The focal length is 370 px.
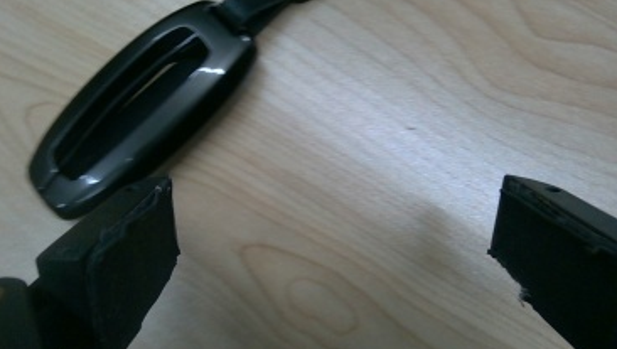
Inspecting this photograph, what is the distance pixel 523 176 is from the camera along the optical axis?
12.5cm

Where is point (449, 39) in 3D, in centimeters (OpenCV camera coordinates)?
(5.1, -4.9, 13.2)

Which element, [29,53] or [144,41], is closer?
[144,41]

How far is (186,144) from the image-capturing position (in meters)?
0.133

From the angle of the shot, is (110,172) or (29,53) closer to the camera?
(110,172)

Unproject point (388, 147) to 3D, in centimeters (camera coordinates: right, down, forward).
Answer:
(2.8, -0.9, 12.9)

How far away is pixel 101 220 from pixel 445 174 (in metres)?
0.104

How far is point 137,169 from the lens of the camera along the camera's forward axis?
118 millimetres

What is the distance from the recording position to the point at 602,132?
0.411ft

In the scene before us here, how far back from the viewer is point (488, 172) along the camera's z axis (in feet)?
0.412

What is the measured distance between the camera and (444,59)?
0.432 feet

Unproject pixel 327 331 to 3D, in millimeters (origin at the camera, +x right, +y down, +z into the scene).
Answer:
(6, 52, 122)

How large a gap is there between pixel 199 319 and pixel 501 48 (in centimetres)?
14.2

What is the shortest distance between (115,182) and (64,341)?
66mm

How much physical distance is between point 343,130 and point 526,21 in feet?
0.253

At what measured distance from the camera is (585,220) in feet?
0.221

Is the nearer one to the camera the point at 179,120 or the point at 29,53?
the point at 179,120

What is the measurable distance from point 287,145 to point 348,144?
22 millimetres

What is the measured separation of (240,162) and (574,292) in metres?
0.100

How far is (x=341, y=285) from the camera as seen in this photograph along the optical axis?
12.4 cm

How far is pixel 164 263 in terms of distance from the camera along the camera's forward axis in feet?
0.273
